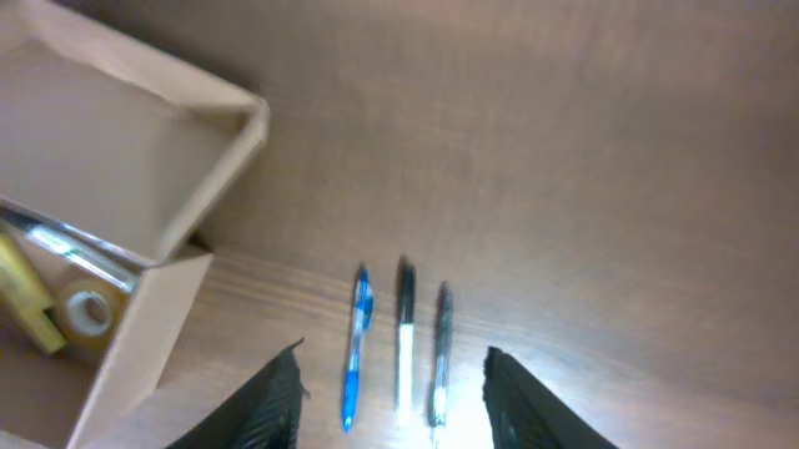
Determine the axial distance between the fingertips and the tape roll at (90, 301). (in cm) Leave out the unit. 20.7
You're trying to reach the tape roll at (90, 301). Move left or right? left
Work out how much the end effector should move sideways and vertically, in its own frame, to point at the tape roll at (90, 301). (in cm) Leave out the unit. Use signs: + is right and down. [-25.9, 13.0]
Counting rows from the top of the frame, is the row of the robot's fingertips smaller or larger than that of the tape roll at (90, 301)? larger
